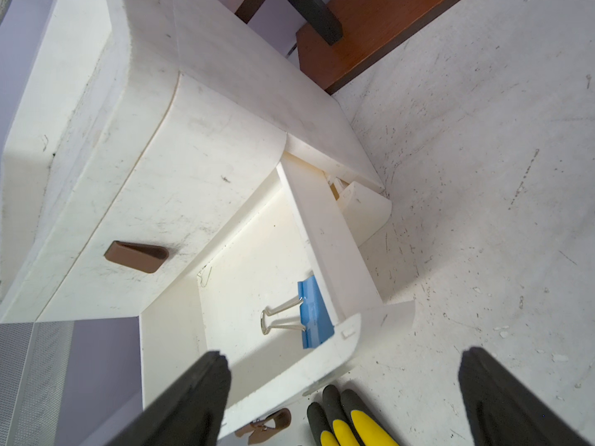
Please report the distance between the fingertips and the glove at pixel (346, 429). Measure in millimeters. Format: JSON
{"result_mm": 226}

